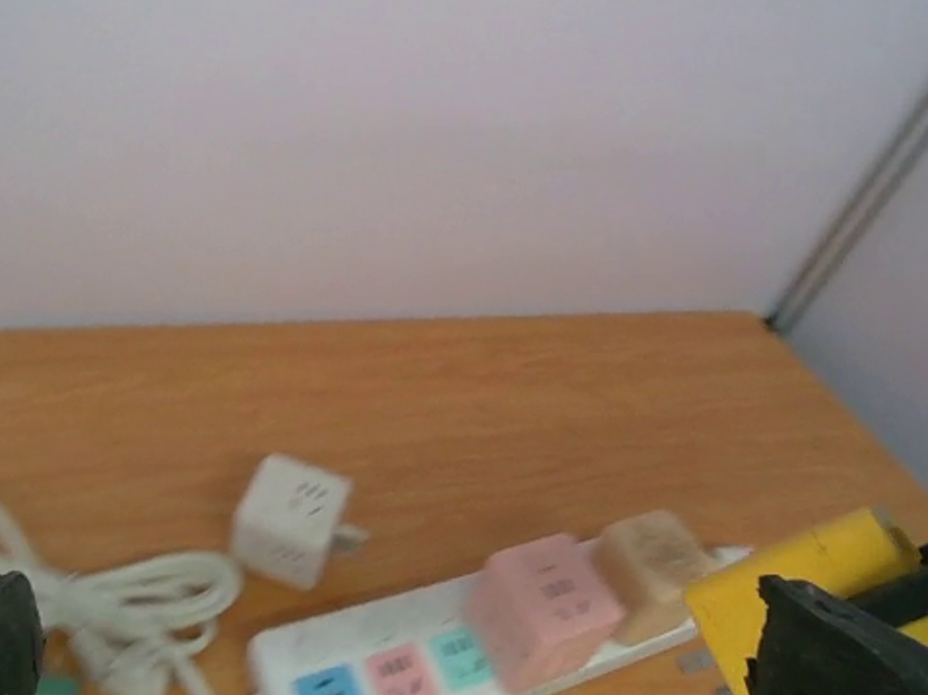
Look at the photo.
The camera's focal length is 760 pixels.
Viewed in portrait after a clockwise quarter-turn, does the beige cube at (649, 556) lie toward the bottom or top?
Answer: Bottom
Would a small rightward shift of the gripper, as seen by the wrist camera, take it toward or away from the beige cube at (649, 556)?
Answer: Toward
